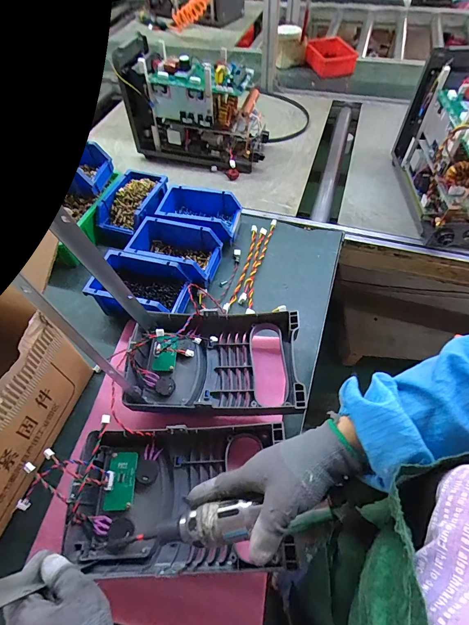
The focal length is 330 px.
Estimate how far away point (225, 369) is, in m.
0.477
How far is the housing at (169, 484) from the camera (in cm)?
40.3
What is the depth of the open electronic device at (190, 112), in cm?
82.9
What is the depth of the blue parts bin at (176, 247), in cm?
63.3
